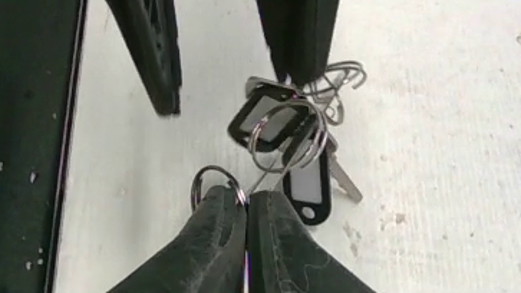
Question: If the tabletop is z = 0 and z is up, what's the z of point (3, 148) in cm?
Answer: 0.0

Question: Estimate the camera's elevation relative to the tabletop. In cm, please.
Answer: 26.3

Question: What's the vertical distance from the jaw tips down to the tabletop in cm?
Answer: 12.2

